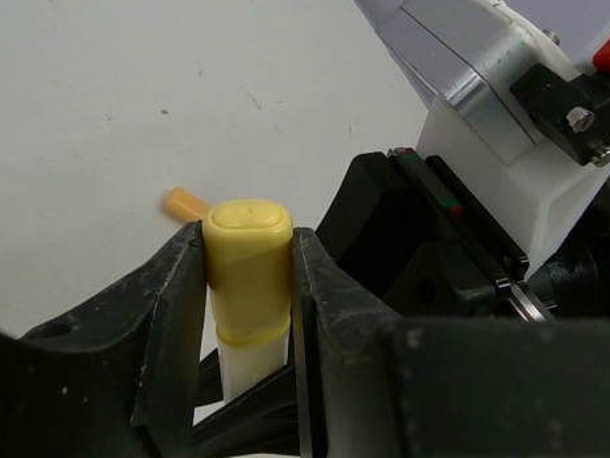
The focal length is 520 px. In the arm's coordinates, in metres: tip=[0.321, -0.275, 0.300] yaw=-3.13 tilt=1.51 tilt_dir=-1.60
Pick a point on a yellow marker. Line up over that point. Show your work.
Yellow marker: at (249, 254)
Spot straight below the gripper: (250, 237)
Offset right in the picture ≈ -0.006 m
Offset up in the picture ≈ -0.013 m
Picture right, in the arm's axes = (cos(yaw), sin(yaw)) = (cos(-3.13), sin(-3.13)) = (-1.000, -0.012)
Picture up, in the arm's axes = (-sin(yaw), cos(yaw)) = (0.012, -1.000)
Move = offset right · picture right + offset up · picture up = -0.006 · (-1.000, -0.012) + (-0.013) · (0.012, -1.000) = (0.006, 0.013) m
Goal = tip + move = (0.321, -0.275) + (0.006, 0.013) = (0.327, -0.262) m
Distance to move = √(0.006² + 0.013²) = 0.014 m
Already lined up (within 0.02 m)? 0.014 < 0.02, so yes
